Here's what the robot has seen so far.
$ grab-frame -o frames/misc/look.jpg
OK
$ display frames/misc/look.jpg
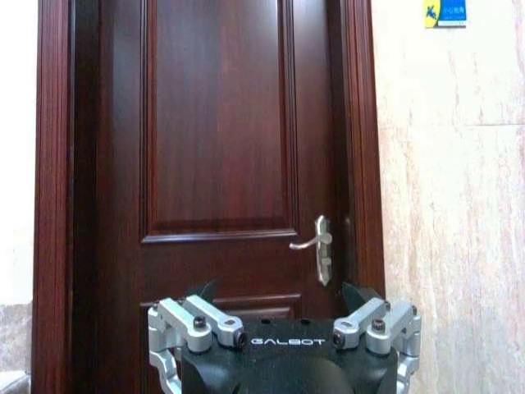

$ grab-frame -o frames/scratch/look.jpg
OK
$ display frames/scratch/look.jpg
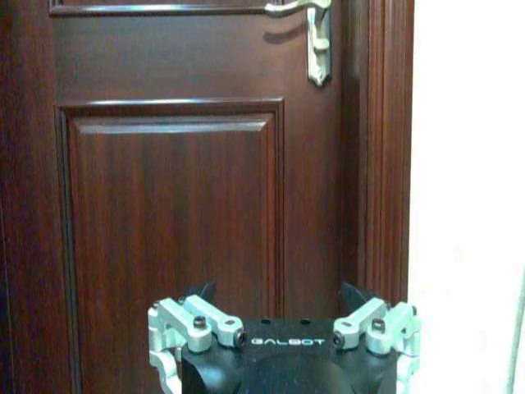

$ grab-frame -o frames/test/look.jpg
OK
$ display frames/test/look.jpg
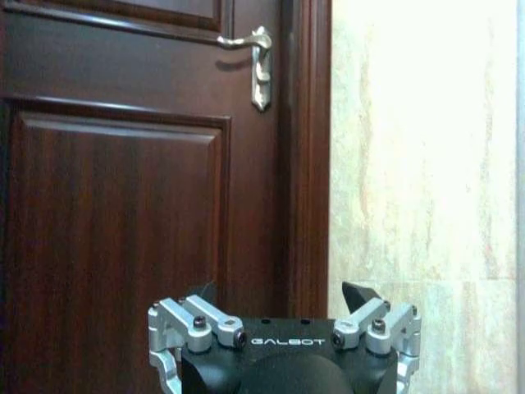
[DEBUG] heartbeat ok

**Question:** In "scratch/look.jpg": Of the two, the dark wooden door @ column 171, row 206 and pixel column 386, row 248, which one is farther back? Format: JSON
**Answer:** {"result": "dark wooden door @ column 171, row 206"}

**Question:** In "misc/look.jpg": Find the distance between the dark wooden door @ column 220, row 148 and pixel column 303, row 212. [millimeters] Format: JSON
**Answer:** {"result_mm": 273}

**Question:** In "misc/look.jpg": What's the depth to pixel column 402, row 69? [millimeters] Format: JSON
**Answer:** {"result_mm": 716}

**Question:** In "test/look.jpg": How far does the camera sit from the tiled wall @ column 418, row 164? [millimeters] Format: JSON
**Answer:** {"result_mm": 593}

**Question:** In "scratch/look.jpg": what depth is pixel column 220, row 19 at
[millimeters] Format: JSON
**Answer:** {"result_mm": 513}

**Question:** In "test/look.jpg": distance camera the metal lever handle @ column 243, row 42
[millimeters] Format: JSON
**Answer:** {"result_mm": 580}

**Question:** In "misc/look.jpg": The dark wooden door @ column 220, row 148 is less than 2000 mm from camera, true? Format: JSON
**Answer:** {"result": true}

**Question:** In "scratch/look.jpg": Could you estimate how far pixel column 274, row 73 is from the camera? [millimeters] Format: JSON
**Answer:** {"result_mm": 521}

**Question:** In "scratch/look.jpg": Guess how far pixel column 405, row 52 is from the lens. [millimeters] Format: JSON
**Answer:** {"result_mm": 411}

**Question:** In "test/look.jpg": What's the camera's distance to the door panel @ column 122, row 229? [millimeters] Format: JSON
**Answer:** {"result_mm": 554}

